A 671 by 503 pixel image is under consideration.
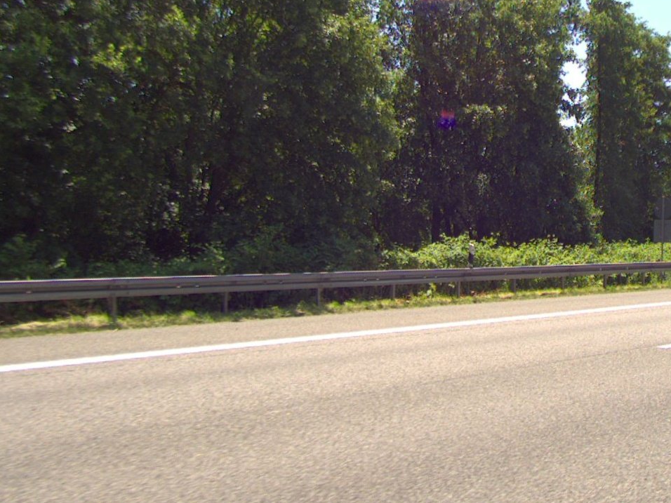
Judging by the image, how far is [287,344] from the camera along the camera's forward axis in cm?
983

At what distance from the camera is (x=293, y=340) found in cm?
1014

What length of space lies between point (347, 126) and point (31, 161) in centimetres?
815

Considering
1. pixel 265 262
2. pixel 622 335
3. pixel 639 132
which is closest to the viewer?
pixel 622 335

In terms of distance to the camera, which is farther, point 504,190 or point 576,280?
point 504,190

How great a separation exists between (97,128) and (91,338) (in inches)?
259

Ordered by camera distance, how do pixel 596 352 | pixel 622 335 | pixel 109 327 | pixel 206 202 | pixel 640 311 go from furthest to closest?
pixel 206 202 → pixel 640 311 → pixel 109 327 → pixel 622 335 → pixel 596 352

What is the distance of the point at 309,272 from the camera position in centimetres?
1764

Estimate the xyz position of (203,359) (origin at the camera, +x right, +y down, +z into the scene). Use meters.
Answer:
(-1.53, 1.24, 8.73)

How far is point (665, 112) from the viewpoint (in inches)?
2246

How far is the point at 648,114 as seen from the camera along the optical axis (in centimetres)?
4953

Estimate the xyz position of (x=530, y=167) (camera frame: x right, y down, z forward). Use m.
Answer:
(7.89, -3.30, 27.37)

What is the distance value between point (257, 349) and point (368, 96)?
51.0ft

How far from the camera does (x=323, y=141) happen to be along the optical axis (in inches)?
909

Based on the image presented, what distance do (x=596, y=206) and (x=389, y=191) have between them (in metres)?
18.9

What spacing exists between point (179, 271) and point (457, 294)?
21.2 ft

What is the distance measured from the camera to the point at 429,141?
3544 cm

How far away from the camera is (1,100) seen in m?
15.0

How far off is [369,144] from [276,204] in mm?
3649

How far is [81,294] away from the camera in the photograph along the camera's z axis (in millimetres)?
12287

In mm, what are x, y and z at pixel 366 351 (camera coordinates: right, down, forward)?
(414, 1225, 8969)

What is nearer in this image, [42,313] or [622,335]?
[622,335]
